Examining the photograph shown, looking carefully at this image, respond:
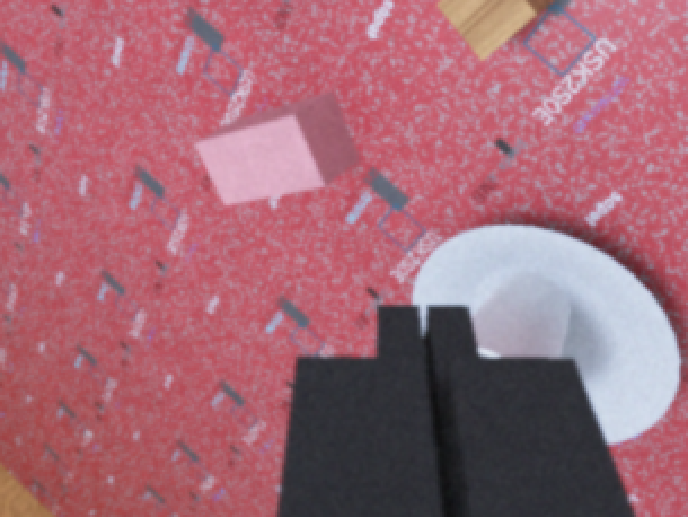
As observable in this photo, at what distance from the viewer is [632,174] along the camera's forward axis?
34.1 cm

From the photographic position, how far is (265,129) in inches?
15.74

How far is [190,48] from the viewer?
458 millimetres

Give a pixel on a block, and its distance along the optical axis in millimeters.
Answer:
[280,150], 402 millimeters

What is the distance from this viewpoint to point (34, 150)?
2.064ft

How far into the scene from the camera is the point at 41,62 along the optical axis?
554 mm

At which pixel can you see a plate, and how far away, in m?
[598,321], 0.395 m

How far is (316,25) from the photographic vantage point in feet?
1.293

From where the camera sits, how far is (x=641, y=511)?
463 millimetres

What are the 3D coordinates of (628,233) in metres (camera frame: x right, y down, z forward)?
(0.156, -0.014, 0.360)

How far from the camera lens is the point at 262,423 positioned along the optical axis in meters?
0.669
